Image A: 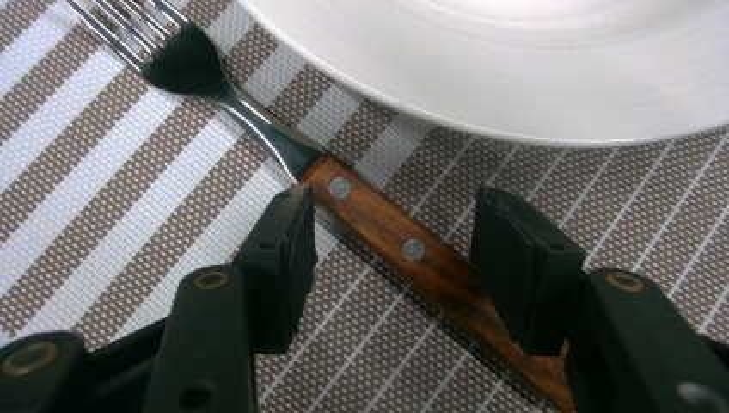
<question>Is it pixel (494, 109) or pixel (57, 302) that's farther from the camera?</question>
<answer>pixel (57, 302)</answer>
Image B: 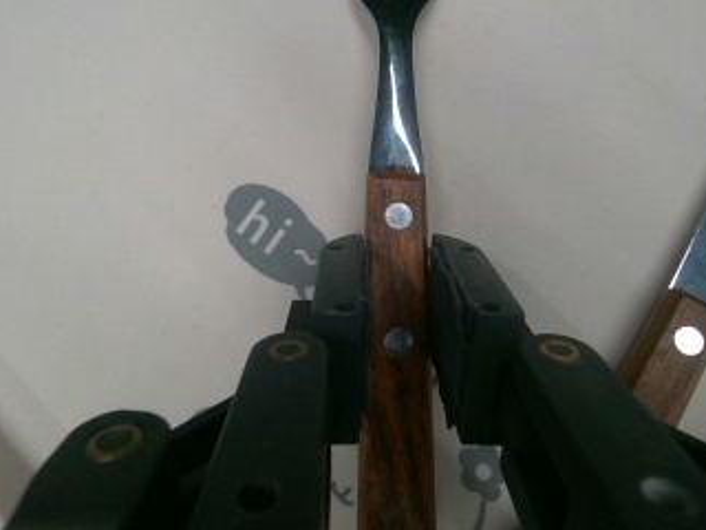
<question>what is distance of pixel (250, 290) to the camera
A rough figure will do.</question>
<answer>12 cm</answer>
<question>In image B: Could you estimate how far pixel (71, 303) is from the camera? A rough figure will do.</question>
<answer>12 cm</answer>
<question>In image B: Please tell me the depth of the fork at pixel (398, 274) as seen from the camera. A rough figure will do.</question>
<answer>9 cm</answer>
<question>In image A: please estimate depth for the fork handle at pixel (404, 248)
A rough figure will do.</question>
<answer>10 cm</answer>
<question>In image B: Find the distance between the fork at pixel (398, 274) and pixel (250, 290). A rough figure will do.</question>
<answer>4 cm</answer>
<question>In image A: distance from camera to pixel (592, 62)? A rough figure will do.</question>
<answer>10 cm</answer>
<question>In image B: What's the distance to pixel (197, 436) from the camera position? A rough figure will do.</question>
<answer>6 cm</answer>
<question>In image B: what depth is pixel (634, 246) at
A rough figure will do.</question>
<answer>11 cm</answer>
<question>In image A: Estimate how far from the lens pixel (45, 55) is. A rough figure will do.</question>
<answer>12 cm</answer>
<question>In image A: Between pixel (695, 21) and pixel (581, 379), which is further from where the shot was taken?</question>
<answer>pixel (695, 21)</answer>
